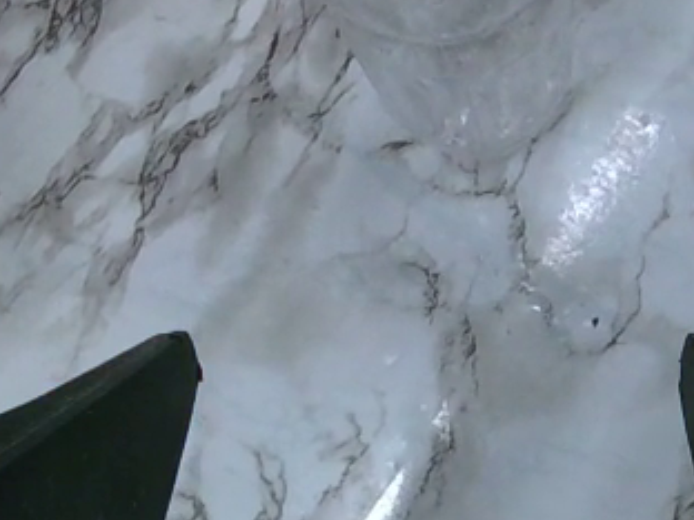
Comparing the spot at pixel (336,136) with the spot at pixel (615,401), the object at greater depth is the spot at pixel (336,136).
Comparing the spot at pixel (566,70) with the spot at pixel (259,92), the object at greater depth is the spot at pixel (259,92).
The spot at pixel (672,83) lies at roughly 275 millimeters from the camera.
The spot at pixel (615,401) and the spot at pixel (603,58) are 113 millimeters apart.
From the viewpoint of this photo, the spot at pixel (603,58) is 283 millimeters away.
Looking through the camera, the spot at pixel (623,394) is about 259 millimeters away.
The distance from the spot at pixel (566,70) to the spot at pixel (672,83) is 46 millimeters.
